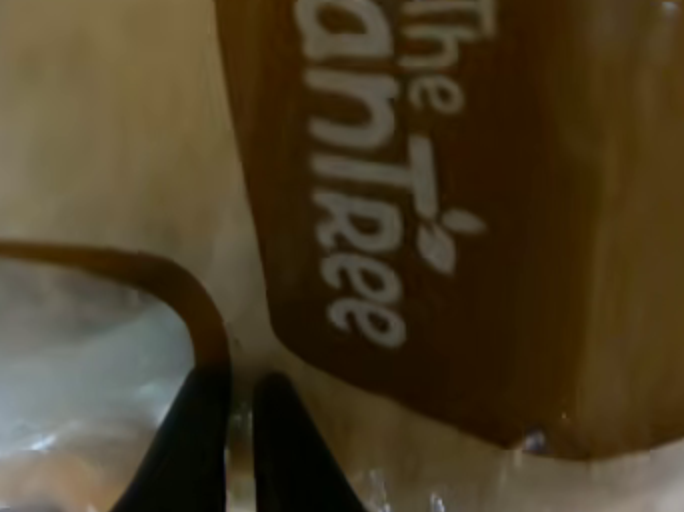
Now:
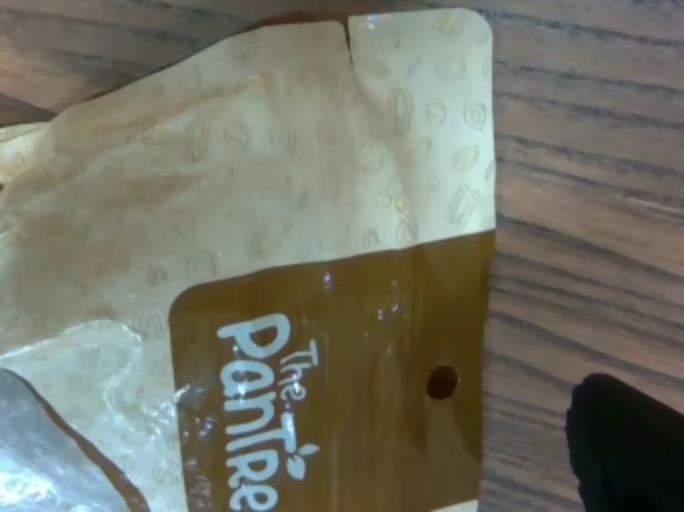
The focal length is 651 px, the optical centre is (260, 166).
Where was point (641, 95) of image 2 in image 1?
out of view
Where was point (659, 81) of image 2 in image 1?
out of view
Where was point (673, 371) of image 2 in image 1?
out of view
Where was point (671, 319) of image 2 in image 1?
out of view
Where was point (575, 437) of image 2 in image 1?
on the gripper
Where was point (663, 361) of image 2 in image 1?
out of view
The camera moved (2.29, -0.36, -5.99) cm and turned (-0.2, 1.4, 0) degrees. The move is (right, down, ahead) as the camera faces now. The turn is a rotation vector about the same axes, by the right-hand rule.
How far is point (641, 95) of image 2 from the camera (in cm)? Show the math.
In image 1: out of view, so can't triangulate
Depth ≈ 12.7 cm
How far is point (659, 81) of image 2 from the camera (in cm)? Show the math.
In image 1: out of view, so can't triangulate
Depth ≈ 12.6 cm
